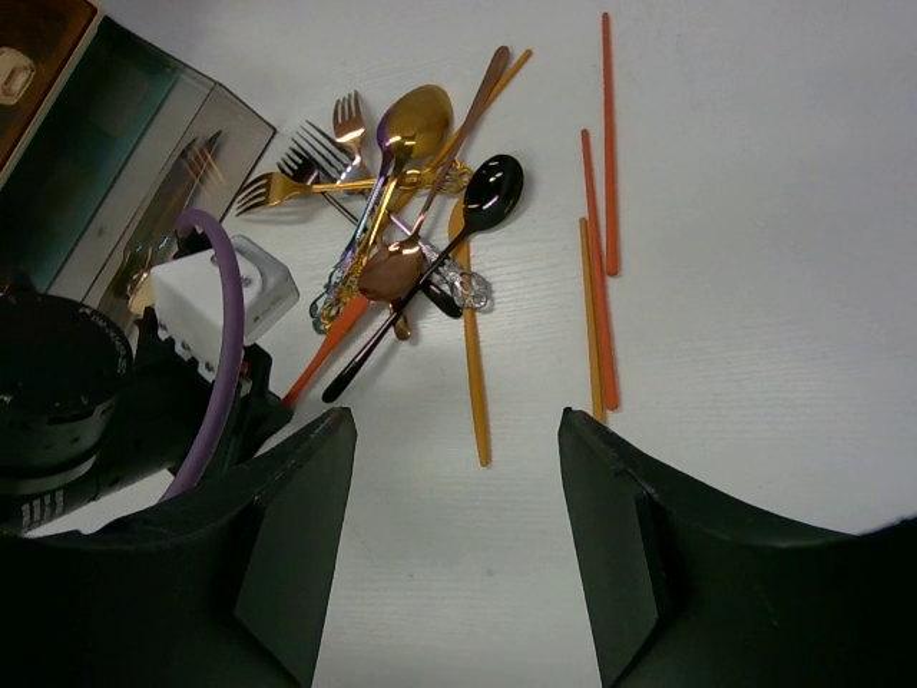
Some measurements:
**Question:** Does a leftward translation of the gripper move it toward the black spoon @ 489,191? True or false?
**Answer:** false

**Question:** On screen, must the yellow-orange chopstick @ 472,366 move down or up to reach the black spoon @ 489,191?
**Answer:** up

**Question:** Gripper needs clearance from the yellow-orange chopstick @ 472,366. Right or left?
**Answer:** left

